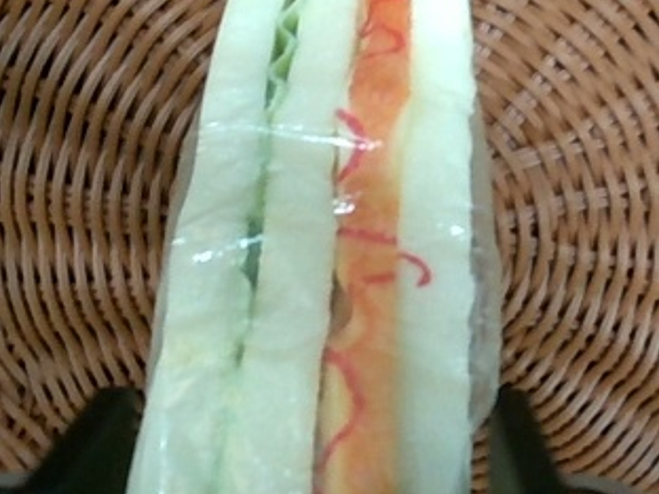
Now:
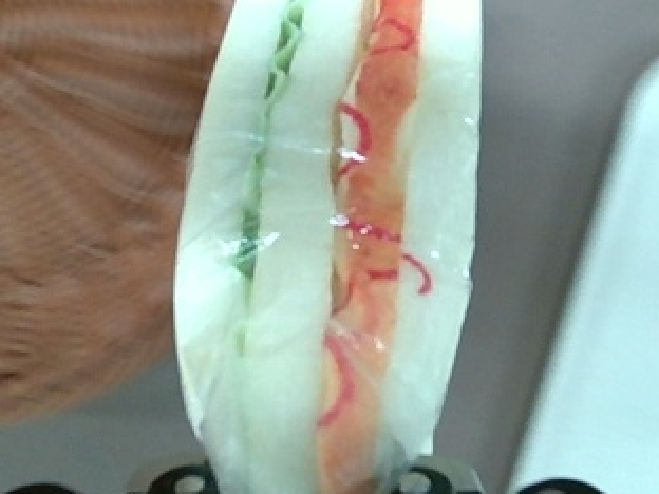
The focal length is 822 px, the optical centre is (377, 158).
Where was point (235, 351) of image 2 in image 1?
moved
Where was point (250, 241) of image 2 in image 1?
moved
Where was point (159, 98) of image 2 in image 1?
[642, 425]
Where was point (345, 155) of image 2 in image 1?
moved
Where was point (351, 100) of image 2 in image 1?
moved
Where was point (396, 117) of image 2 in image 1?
moved
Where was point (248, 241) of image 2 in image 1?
moved
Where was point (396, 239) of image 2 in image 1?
moved
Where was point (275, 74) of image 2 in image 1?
moved
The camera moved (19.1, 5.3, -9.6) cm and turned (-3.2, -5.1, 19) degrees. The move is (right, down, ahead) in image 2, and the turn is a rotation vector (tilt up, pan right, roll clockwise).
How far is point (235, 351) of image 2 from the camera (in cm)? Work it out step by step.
Match in image 1: it moved, so can't triangulate
Estimated depth ≈ 12.4 cm
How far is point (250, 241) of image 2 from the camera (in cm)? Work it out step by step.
Match in image 1: it moved, so can't triangulate
Estimated depth ≈ 13.2 cm
